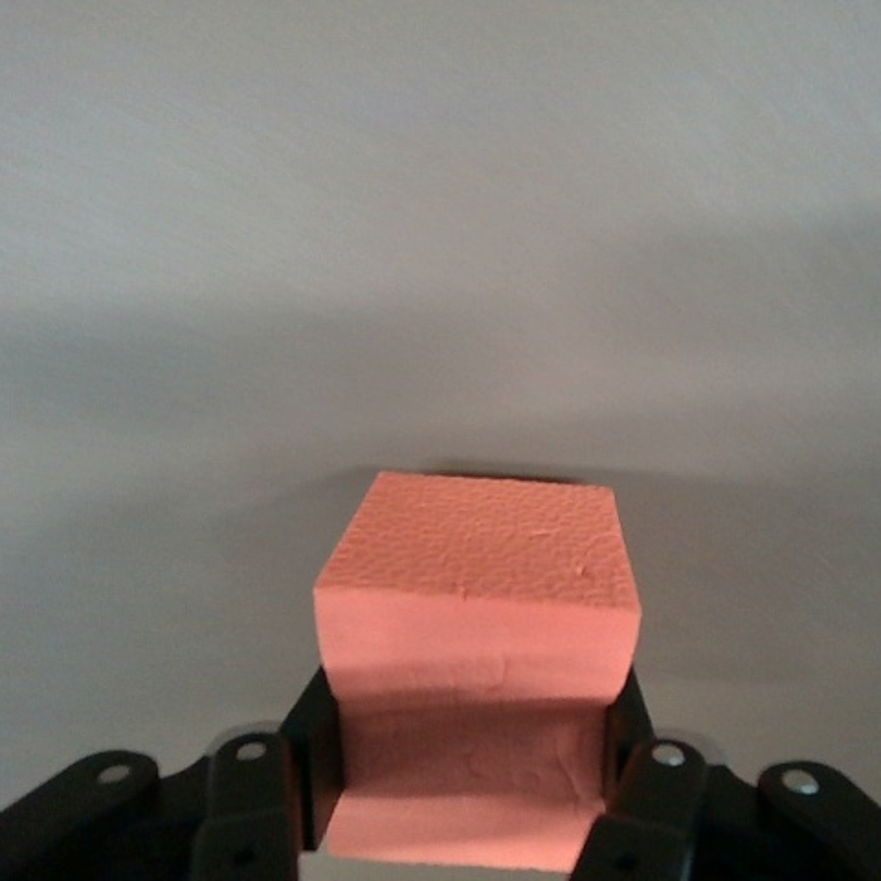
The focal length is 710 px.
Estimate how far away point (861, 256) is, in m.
0.178
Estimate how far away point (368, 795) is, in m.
0.145
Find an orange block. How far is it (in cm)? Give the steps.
Location: (478, 606)
Endpoints: (323, 663), (622, 680)
Size in pixels = √((622 - 323)² + (680 - 663)²) = 299 px
Real size ≈ 5.7 cm
Distance from the camera = focal length · real size / size in pixels = 710 · 5.7 / 299 = 13.5 cm
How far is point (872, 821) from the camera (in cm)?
9.8
